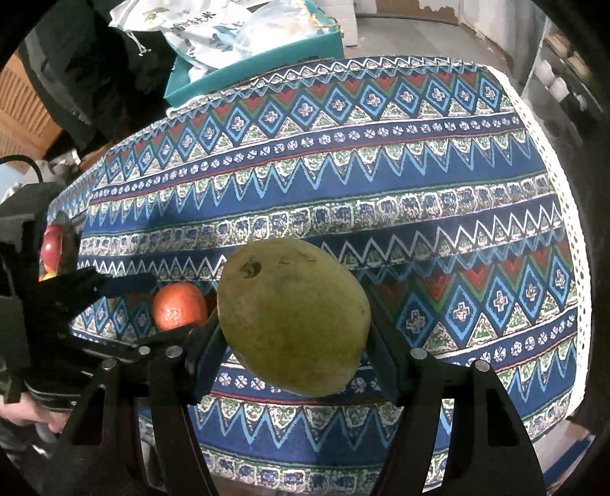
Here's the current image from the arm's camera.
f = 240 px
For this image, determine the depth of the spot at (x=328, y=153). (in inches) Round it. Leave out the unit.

8

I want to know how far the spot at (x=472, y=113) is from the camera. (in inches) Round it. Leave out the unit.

7

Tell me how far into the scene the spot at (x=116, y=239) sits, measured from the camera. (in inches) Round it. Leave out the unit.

9

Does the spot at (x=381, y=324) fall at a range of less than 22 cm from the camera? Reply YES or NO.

YES

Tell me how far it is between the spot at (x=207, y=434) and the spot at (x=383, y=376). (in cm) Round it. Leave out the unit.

18

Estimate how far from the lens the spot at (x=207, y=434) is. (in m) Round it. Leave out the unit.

0.15

